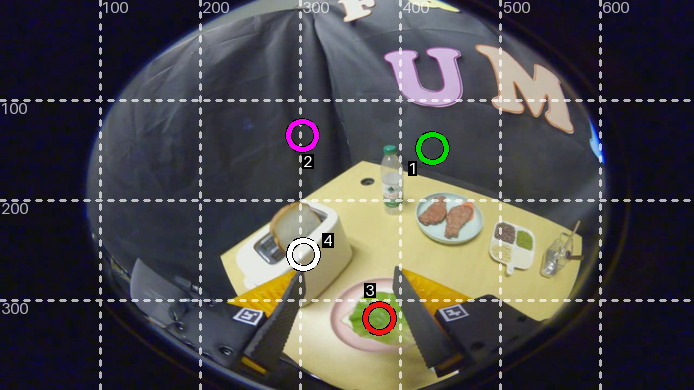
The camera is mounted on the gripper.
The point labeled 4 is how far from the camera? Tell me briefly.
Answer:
The depth is 26.3 cm.
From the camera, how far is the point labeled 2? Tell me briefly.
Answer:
Close to 73.0 cm.
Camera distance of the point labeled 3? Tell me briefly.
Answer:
Roughly 25.4 cm from the viewpoint.
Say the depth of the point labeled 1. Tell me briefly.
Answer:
About 63.3 cm from the camera.
